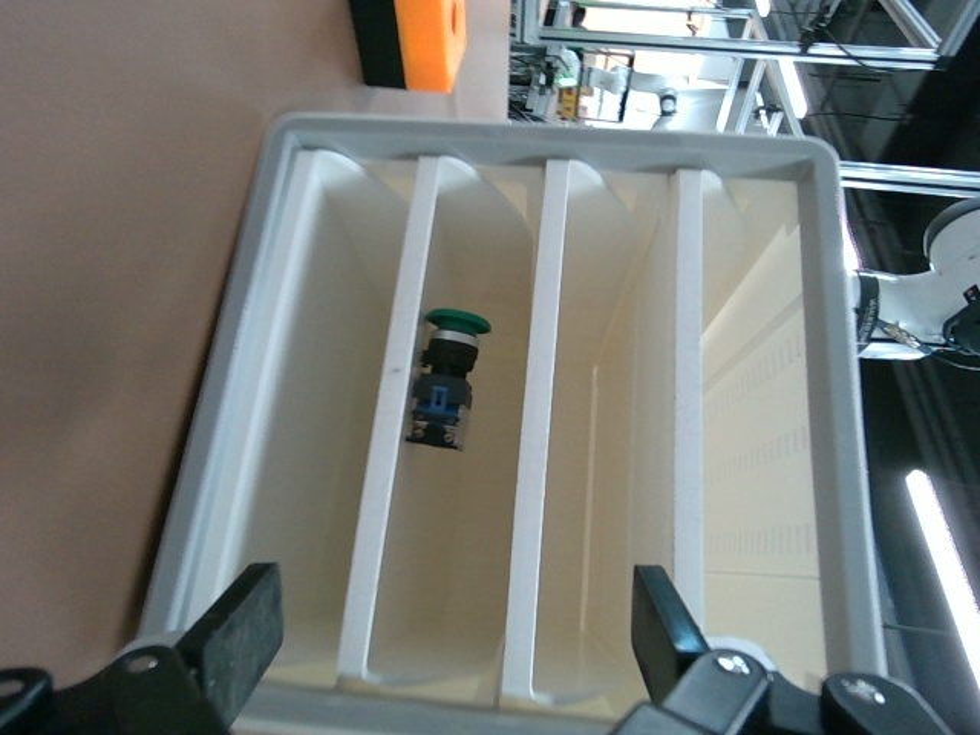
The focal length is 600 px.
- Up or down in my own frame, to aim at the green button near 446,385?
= up
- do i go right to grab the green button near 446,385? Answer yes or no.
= no
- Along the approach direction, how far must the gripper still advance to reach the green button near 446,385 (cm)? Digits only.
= 16.7
